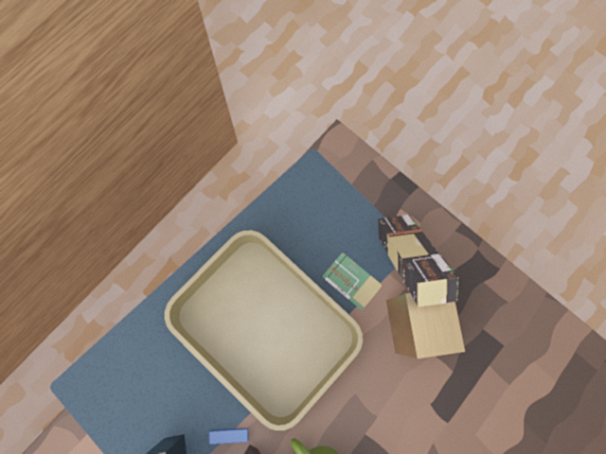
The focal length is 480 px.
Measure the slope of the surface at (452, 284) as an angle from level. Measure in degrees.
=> 36 degrees
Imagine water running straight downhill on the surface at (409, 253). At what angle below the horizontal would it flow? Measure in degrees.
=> 54 degrees
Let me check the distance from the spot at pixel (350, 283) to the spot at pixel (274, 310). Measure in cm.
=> 13.5 cm
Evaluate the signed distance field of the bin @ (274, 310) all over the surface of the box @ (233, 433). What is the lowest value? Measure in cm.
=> 3.1 cm
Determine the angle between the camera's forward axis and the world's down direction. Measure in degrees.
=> 12 degrees
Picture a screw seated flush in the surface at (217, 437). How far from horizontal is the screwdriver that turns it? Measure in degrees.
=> 90 degrees
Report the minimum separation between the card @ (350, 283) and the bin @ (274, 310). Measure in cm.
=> 2.4 cm
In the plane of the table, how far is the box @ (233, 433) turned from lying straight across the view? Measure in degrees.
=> 3 degrees
